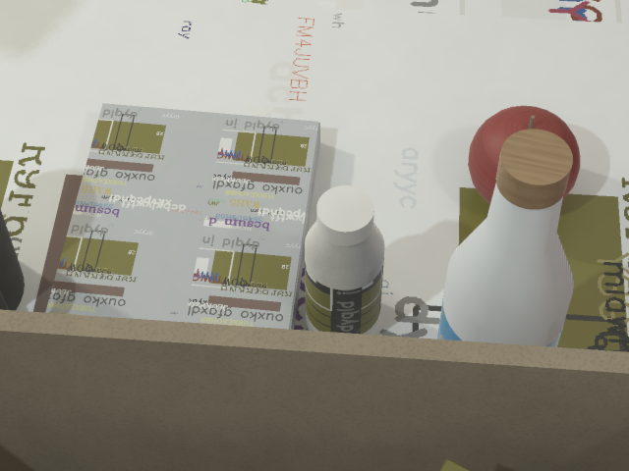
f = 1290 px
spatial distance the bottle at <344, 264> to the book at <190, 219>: 0.135 m
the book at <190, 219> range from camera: 0.780 m
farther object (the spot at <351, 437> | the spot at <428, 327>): the spot at <428, 327>
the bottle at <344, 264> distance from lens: 0.683 m
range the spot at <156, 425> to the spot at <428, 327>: 0.200 m
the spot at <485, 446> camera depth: 0.616 m
